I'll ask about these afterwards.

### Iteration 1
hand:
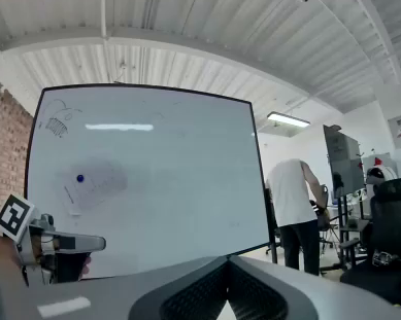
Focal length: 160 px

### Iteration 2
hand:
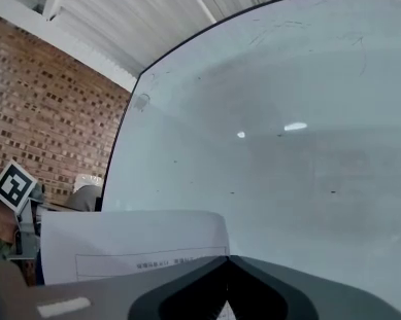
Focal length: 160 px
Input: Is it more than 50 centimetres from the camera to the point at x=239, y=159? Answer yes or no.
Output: no
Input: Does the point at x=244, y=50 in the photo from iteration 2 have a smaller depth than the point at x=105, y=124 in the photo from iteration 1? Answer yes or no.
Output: yes
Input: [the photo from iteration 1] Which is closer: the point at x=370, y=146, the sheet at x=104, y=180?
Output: the sheet at x=104, y=180
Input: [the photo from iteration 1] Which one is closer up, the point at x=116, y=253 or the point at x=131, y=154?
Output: the point at x=116, y=253
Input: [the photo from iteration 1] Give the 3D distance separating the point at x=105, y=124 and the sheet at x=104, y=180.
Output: about 25.8 centimetres
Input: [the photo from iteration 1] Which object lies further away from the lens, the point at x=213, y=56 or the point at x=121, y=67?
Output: the point at x=121, y=67
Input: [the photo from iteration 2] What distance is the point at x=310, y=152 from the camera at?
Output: about 14.9 centimetres
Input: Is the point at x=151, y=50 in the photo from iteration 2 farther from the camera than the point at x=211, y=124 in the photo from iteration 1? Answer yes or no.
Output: yes
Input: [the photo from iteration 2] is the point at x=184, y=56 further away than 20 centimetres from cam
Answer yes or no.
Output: yes
